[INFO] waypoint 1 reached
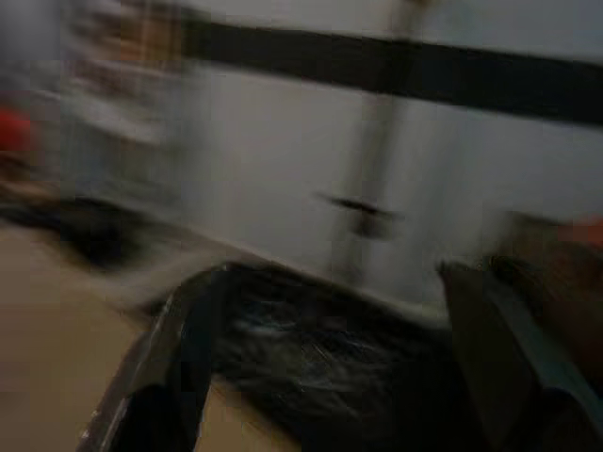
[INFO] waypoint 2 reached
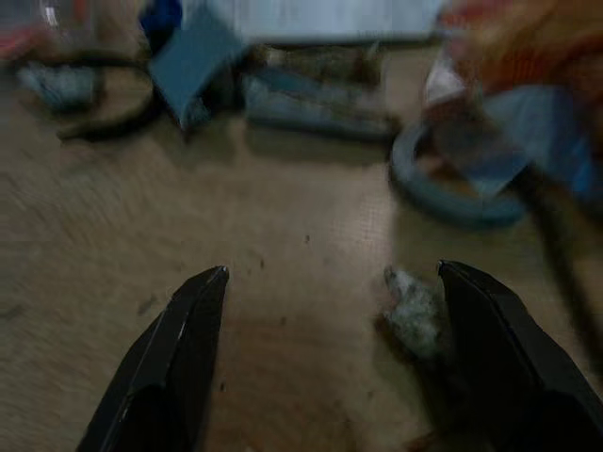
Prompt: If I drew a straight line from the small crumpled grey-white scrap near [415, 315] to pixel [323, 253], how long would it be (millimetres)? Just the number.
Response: 37

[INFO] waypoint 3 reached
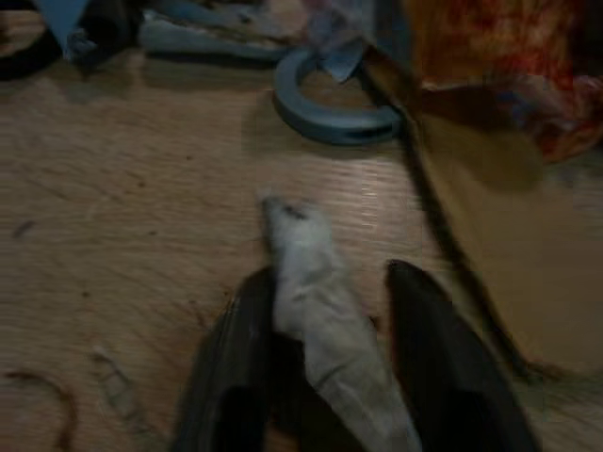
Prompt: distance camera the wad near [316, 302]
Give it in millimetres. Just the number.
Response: 85

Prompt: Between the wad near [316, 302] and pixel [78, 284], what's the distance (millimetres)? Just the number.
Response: 81

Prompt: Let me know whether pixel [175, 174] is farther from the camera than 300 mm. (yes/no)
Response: no

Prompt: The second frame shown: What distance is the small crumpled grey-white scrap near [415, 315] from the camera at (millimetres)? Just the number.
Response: 102

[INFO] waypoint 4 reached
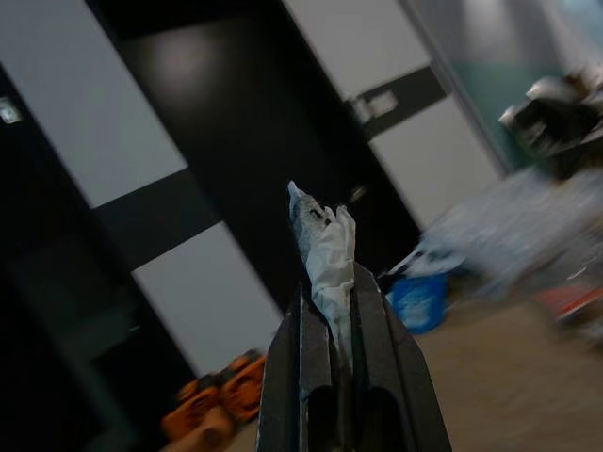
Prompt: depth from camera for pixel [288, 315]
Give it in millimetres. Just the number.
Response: 82

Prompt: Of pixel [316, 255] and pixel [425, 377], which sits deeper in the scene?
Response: pixel [316, 255]

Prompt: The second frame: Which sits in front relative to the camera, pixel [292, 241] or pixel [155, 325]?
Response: pixel [155, 325]

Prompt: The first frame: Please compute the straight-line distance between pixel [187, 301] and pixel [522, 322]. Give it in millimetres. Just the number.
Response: 69

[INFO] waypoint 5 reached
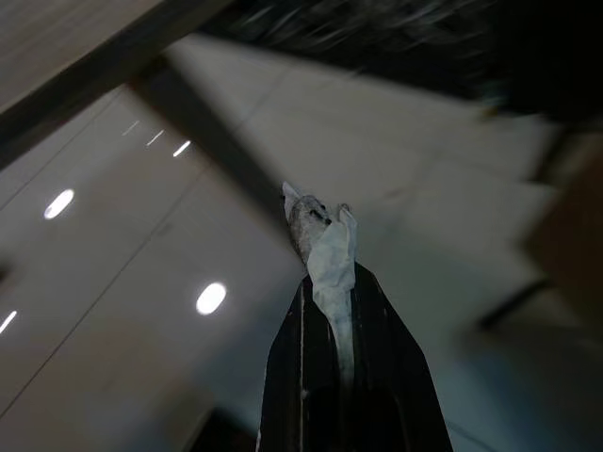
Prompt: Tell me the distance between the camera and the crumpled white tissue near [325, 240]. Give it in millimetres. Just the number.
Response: 92

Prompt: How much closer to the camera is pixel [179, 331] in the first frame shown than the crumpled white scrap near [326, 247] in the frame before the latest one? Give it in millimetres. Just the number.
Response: 22

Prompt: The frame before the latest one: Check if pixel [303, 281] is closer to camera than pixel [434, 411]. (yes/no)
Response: no

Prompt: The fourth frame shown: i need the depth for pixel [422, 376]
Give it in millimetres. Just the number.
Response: 71

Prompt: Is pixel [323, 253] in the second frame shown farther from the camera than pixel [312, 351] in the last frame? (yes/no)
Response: yes

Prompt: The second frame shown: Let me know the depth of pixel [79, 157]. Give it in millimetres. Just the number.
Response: 163

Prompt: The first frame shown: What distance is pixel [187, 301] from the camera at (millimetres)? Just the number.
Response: 82

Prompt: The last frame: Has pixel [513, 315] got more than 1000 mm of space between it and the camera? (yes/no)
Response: no

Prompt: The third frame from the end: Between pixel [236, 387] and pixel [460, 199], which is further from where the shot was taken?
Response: pixel [460, 199]

